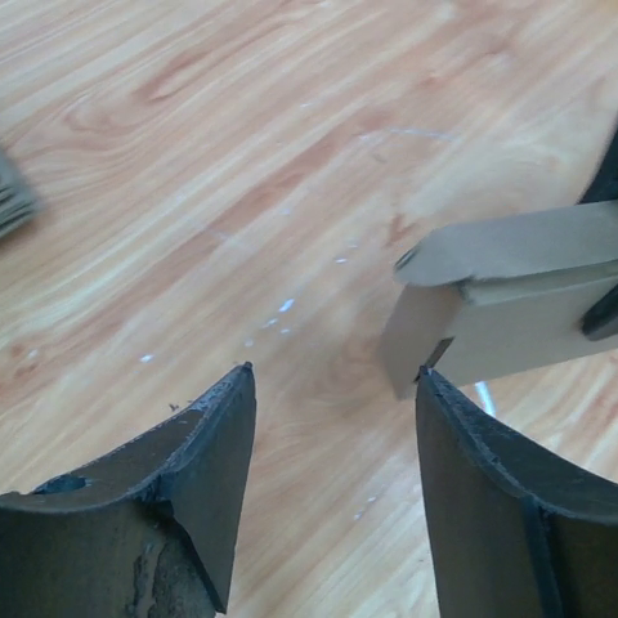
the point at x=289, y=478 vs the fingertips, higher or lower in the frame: lower
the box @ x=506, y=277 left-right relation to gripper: right
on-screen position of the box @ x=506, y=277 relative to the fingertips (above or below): above
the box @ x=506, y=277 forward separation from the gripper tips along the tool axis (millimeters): 23
